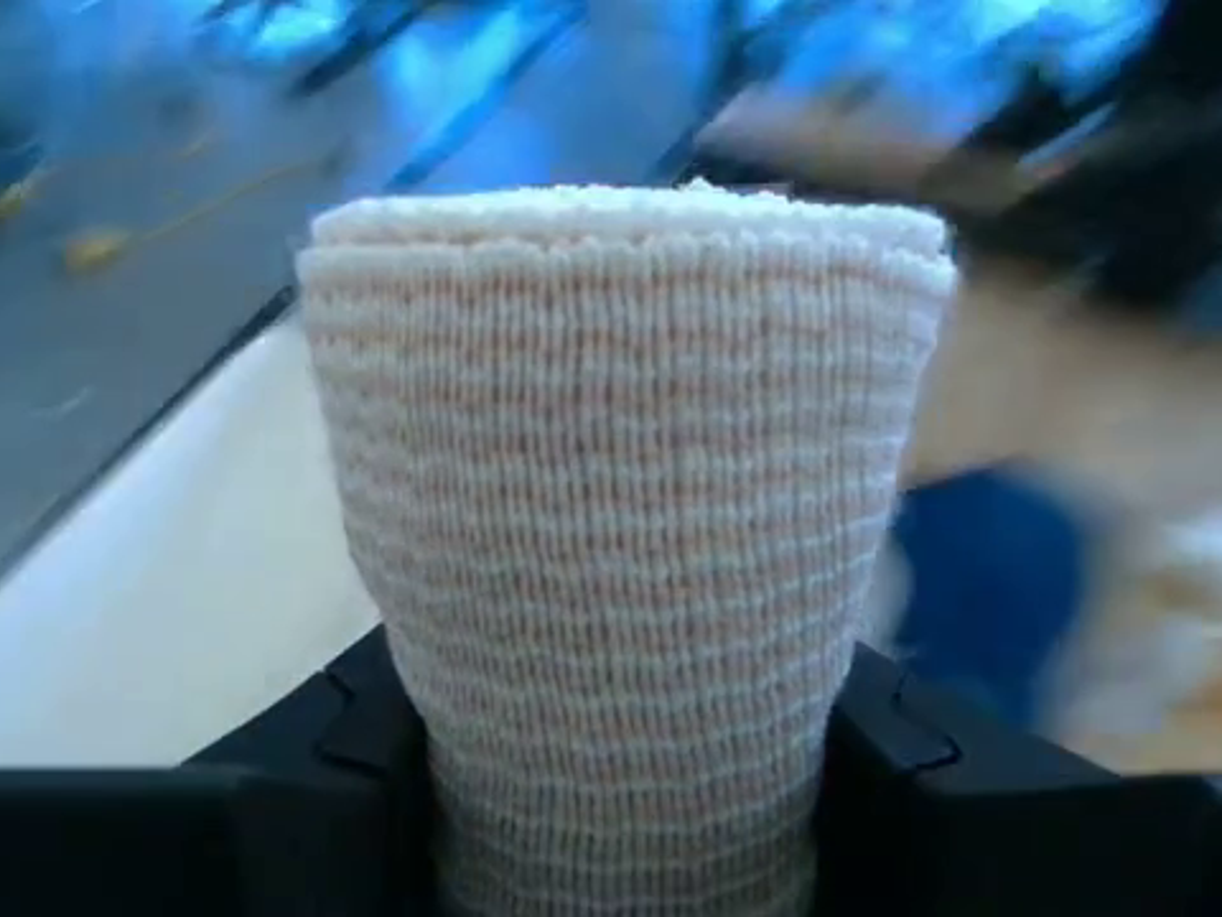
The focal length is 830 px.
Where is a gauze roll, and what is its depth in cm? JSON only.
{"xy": [619, 360], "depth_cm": 5.6}
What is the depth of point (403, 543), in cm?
6.5
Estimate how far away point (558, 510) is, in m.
0.060
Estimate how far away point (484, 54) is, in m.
2.745
